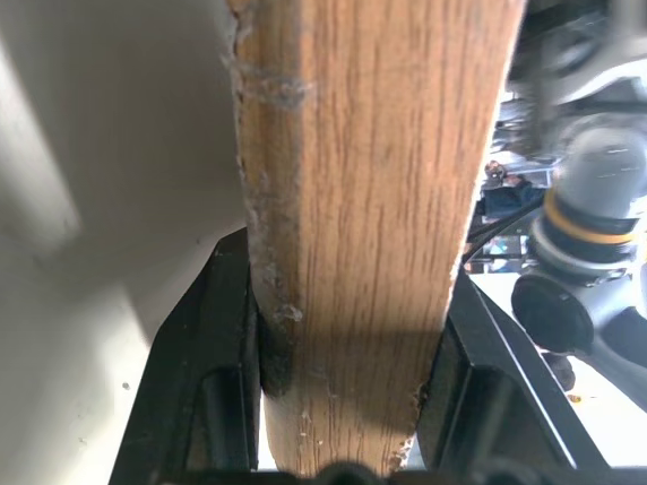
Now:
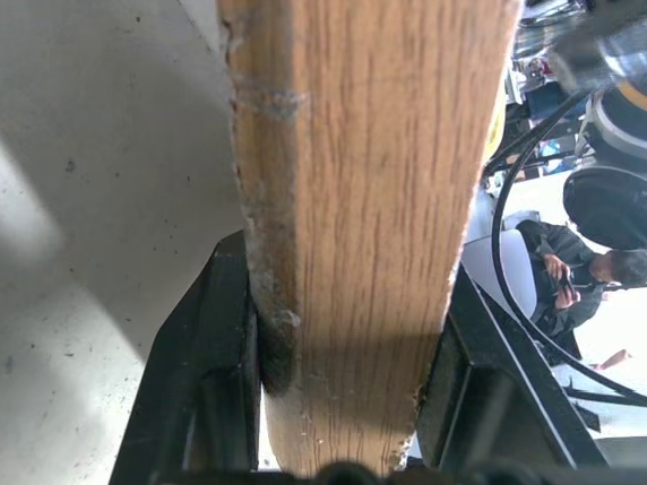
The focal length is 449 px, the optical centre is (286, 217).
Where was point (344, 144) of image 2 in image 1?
moved
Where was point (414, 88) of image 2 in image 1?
moved
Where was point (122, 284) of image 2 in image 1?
[43, 116]
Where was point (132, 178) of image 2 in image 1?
[95, 9]
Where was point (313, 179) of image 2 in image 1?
moved
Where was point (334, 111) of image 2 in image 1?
moved
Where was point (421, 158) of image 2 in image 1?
moved
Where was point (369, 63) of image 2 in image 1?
moved
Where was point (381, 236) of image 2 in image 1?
moved
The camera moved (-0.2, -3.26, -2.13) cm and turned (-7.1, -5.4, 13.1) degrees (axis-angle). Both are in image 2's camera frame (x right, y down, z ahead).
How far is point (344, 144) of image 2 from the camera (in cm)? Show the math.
Same point in image 1: it moved, so can't triangulate
Depth ≈ 4.8 cm
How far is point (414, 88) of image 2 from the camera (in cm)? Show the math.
Same point in image 1: it moved, so can't triangulate
Depth ≈ 4.6 cm
